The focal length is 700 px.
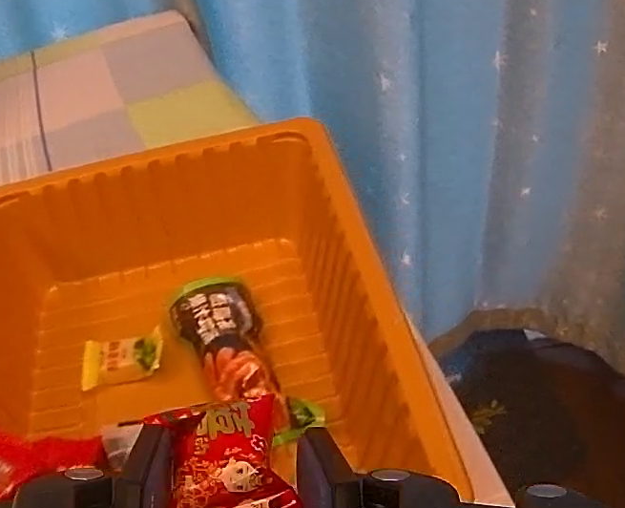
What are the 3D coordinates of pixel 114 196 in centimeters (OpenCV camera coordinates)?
(-11.6, -3.4, 40.8)

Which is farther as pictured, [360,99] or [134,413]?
[360,99]

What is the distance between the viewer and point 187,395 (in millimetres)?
350

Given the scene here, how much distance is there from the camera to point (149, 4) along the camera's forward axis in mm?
806

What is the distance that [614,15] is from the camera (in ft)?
2.87

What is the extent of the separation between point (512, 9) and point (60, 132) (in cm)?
61.6

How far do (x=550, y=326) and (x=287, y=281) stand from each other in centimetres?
99.7

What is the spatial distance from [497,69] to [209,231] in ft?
2.16

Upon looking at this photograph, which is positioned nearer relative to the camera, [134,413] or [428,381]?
[428,381]

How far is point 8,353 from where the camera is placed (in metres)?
0.35

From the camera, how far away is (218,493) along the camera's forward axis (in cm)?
12.8

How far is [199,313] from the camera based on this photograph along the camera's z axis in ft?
1.21

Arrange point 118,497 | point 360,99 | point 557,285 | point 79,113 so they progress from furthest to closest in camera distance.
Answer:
point 557,285 → point 360,99 → point 79,113 → point 118,497

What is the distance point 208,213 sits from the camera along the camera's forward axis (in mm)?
423

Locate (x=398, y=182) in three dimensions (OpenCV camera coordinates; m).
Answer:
(0.119, -0.098, 0.985)

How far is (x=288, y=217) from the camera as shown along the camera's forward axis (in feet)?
1.41

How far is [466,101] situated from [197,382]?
725mm
